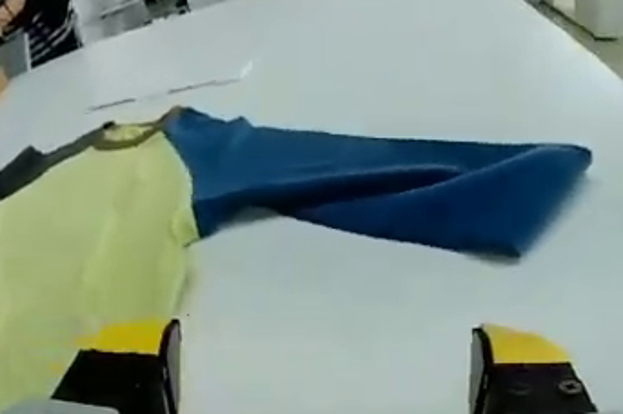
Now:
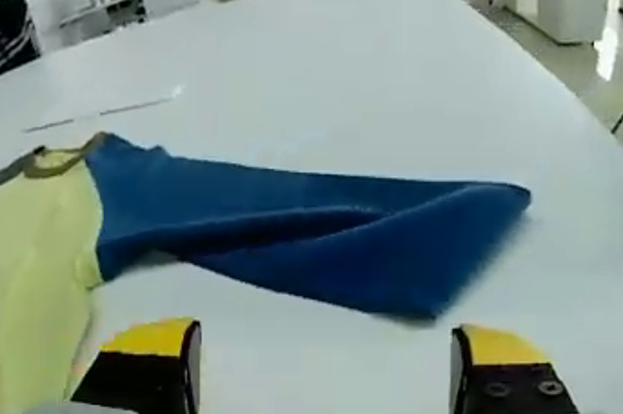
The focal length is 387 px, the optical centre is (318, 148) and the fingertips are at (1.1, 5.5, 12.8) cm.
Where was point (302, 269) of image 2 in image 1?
[396, 218]
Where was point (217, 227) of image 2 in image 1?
[310, 185]
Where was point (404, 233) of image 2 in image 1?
[486, 185]
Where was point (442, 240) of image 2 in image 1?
[520, 191]
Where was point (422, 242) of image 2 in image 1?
[502, 193]
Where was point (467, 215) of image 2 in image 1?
[539, 171]
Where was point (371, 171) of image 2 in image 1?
[446, 138]
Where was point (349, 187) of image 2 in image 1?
[431, 149]
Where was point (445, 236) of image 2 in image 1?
[522, 189]
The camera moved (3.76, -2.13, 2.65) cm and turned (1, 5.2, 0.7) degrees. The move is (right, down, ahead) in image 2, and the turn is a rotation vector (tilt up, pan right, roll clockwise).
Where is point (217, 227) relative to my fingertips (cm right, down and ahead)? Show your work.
Same point in image 1: (310, 185)
Lens distortion: too large to triangulate
Depth by eye ≈ 23.7 cm
Right of the camera ≈ -6.5 cm
Down from the camera ≈ 5.0 cm
Offset = (right, down, depth) − fingertips = (-6.5, 5.0, 23.7) − (1.1, 5.5, 12.8) = (-7.6, -0.5, 10.9) cm
Would the fingertips close on that exact spot? no
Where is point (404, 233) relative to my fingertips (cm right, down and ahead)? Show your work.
Same point in image 1: (486, 185)
Lens distortion: small
Without the rotation = (486, 185) rotated by (-1, -5.2, -0.7) degrees = (446, 189)
Disparity in y = 189 − 233 = -44 px
Pixels from centre = 189 − 148 = 41 px
Depth = (focal length × move down − pixels from centre × move ahead) ÷ disparity = (387 × (-2.13) − 41 × 2.65) ÷ (-44) = (-824.31 − 108.65) ÷ (-44) = -932.96 ÷ (-44) = 21.2 cm
Right of the camera ≈ 4.8 cm
Down from the camera ≈ 4.8 cm
Offset = (right, down, depth) − fingertips = (4.8, 4.8, 21.2) − (1.1, 5.5, 12.8) = (3.7, -0.7, 8.4) cm
Would the fingertips close on that exact spot? no
